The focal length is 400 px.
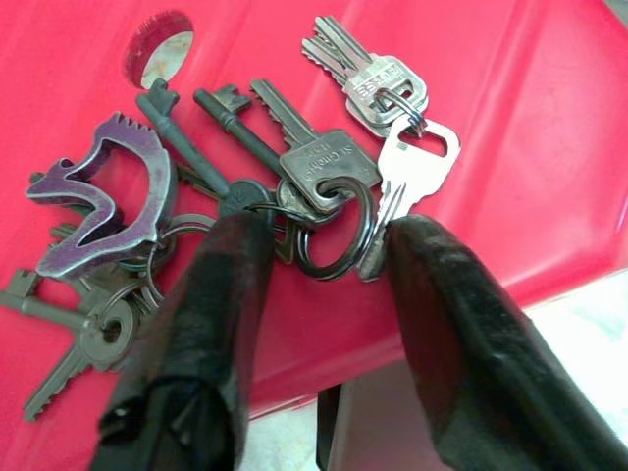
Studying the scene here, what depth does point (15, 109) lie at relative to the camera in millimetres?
150

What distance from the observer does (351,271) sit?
105 millimetres

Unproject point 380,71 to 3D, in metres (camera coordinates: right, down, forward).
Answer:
(0.019, -0.047, 0.114)

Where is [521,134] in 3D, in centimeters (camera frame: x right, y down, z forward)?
(5.6, -2.6, 10.5)

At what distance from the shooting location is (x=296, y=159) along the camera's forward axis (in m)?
0.112

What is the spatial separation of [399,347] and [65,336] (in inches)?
3.84

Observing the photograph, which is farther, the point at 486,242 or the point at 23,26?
the point at 23,26

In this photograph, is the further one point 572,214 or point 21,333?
point 21,333

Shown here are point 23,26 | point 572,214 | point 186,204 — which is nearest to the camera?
point 572,214

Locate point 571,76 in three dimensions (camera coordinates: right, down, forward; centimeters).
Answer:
(6.9, -4.2, 10.5)

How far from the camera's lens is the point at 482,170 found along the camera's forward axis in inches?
4.13

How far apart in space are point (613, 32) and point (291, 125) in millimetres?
89

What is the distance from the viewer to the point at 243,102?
0.122 m

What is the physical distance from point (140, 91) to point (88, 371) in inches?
3.65

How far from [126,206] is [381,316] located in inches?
3.32

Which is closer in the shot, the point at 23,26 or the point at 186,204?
the point at 186,204

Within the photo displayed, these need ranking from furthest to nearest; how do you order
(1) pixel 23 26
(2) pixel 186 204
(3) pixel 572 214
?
(1) pixel 23 26, (2) pixel 186 204, (3) pixel 572 214

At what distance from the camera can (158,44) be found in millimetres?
150

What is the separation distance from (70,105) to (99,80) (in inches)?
0.55

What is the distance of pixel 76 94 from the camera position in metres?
0.146

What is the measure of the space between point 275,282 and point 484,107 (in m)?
0.073

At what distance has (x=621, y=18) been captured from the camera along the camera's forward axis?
0.342ft

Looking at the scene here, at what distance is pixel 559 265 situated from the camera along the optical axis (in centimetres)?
9.6
